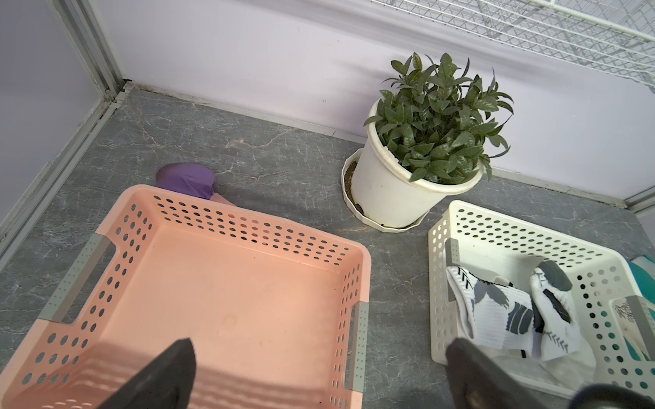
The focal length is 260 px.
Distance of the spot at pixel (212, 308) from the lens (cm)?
approximately 32.2 cm

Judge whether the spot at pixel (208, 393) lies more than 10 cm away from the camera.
yep

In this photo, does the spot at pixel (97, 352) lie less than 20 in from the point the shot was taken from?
yep

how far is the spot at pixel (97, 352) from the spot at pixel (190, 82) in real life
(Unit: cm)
approximately 42.8 cm

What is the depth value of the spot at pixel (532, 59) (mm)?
approximately 430 mm

